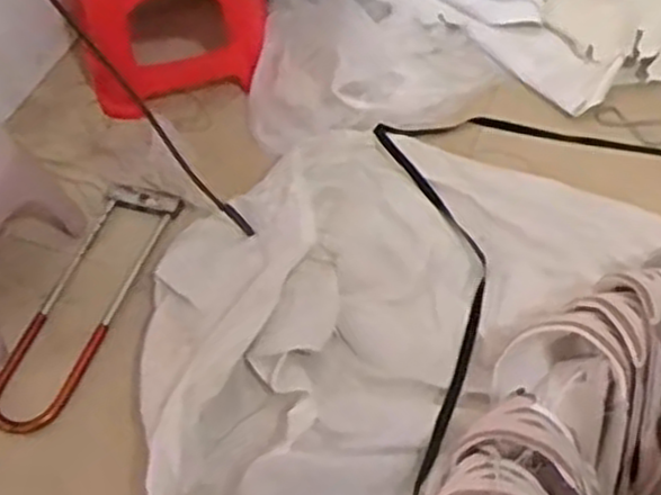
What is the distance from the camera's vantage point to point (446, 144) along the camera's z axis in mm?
1314

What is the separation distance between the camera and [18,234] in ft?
4.007

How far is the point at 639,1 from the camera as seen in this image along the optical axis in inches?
56.15

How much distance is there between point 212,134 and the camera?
54.67 inches

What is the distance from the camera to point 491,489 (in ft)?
2.625

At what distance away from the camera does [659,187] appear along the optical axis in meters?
1.213

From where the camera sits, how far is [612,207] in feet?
3.918

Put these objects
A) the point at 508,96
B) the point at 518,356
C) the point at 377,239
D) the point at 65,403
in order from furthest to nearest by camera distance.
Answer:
the point at 508,96
the point at 377,239
the point at 65,403
the point at 518,356

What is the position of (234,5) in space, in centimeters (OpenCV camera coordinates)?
(-15.1, -38.3, 132.9)

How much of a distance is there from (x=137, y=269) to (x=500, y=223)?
512 mm

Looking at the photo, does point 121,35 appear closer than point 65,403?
No

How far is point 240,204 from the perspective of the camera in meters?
1.215

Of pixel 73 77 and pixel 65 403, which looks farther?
pixel 73 77

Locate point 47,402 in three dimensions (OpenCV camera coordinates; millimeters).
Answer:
(-354, 194, 1064)

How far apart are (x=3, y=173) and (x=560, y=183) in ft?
2.541

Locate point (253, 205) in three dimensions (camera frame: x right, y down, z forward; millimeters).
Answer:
(-109, -60, 1203)

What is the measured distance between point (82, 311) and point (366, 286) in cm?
38.4

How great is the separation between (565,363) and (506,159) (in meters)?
0.417

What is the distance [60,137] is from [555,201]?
798mm

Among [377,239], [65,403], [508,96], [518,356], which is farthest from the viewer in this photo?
[508,96]

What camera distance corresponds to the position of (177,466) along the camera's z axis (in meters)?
0.899

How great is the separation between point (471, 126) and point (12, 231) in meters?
0.711

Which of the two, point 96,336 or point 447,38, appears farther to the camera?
point 447,38
